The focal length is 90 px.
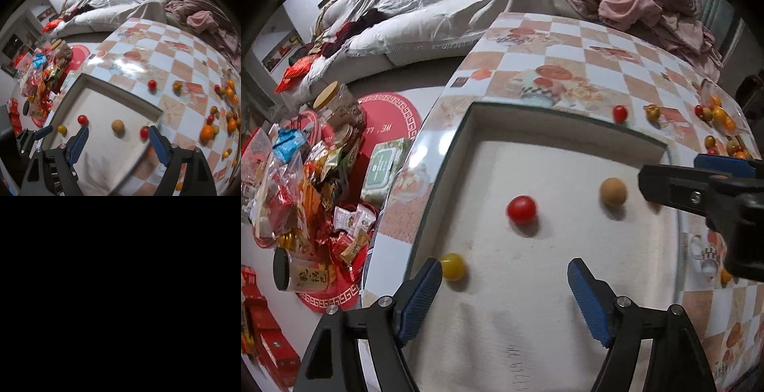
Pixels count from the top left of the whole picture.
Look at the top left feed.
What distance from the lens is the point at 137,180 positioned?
5.62 inches

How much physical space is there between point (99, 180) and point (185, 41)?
517 mm

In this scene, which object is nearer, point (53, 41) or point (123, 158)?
point (123, 158)

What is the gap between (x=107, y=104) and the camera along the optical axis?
0.678 feet

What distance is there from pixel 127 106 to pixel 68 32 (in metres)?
2.001

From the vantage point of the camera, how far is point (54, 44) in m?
0.466

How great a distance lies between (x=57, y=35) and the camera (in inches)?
54.17

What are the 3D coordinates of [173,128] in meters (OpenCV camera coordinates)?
(0.116, 0.054, 0.163)

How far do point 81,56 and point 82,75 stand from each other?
0.496 m

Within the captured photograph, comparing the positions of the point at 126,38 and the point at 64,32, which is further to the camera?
the point at 64,32

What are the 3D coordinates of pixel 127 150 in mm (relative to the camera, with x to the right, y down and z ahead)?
(18, 94, 166)

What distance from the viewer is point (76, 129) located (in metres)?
0.200

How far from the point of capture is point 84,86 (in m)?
0.238

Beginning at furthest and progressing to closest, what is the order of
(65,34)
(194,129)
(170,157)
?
1. (65,34)
2. (194,129)
3. (170,157)

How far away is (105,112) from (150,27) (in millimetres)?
394

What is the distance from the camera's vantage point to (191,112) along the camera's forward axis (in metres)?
0.163

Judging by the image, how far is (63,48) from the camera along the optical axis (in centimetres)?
51.3

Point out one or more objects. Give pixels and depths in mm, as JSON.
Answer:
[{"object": "white tray", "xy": [98, 105], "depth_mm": 210}]
